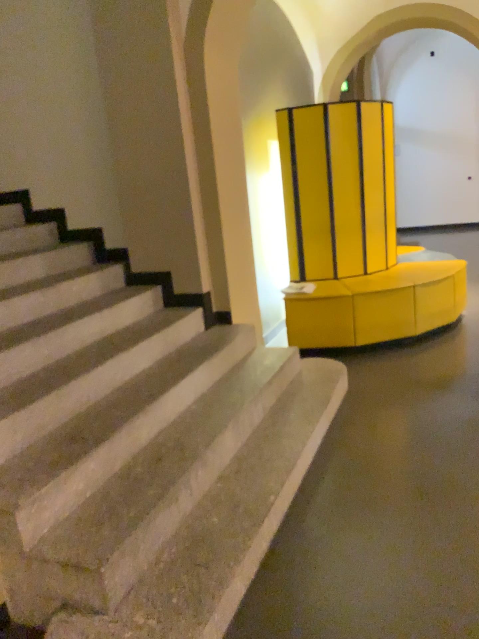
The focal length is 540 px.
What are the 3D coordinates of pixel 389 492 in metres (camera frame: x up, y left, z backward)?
(-0.79, -0.66, -2.37)

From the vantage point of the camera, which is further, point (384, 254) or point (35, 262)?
point (384, 254)

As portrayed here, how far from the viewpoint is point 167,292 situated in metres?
3.63

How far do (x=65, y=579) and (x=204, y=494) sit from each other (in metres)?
0.68

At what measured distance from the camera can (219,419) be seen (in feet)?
8.47

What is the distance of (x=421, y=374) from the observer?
3.66m

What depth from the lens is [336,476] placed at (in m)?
2.53

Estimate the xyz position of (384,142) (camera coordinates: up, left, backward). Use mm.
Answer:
(1441, -1235, -4547)

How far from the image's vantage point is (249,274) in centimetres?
397

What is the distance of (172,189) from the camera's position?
11.3 ft

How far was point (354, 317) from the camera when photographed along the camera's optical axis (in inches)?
163

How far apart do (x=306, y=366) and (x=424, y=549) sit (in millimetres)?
1705

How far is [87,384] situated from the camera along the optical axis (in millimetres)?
2516

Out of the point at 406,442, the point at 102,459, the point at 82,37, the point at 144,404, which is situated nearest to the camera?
the point at 102,459

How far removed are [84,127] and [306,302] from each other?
2.03m

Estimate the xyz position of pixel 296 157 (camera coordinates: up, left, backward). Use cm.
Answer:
(129, -49, -447)

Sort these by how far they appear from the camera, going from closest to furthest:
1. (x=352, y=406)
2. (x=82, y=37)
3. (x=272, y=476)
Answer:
(x=272, y=476) < (x=352, y=406) < (x=82, y=37)

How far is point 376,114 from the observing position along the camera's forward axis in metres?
4.48

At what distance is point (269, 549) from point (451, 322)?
3.12 m

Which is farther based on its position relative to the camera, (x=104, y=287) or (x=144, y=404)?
(x=104, y=287)

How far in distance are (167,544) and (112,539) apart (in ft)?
0.81

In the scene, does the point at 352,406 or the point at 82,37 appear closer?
the point at 352,406

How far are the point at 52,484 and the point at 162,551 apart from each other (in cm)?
45
